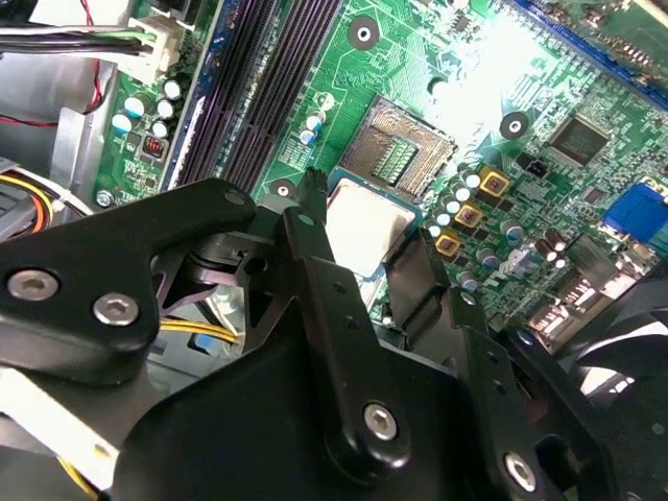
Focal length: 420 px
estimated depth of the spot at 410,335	0.13 m
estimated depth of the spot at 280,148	0.18 m
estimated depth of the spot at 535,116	0.17 m
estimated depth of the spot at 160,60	0.14 m
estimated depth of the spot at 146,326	0.07 m
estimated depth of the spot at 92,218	0.08 m
